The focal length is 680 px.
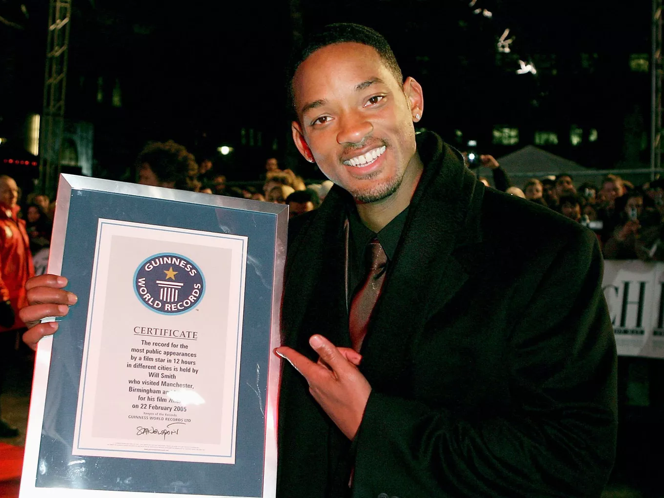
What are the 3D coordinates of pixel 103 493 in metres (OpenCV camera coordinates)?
(-0.56, 0.60, 1.66)

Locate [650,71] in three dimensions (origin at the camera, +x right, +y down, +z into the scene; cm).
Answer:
(1683, -938, 3547)

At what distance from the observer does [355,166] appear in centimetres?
210

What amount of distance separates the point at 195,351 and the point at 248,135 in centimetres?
4051

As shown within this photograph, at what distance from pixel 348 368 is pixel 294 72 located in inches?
40.7

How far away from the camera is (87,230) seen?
1.79 m

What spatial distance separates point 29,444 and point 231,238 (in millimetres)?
723

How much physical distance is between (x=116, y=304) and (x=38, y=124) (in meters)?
41.1

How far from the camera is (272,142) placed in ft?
136

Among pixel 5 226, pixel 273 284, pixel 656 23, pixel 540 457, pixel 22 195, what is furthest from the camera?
pixel 22 195

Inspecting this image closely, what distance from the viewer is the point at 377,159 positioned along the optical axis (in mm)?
2086

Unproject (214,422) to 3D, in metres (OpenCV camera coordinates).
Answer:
(-0.31, 0.45, 1.77)

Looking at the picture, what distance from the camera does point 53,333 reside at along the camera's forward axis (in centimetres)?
170

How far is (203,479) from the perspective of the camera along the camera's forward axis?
1.73 m

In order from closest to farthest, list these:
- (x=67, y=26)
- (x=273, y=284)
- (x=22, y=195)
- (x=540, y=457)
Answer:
(x=540, y=457), (x=273, y=284), (x=67, y=26), (x=22, y=195)

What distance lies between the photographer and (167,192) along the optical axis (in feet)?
6.16

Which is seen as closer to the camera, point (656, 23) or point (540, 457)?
point (540, 457)

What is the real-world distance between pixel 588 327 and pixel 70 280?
132cm

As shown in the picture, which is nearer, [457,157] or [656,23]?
[457,157]

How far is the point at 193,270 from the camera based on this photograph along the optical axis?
6.09 feet

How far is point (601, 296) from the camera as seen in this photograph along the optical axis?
1.75m

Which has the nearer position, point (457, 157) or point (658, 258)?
point (457, 157)

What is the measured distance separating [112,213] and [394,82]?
98 centimetres
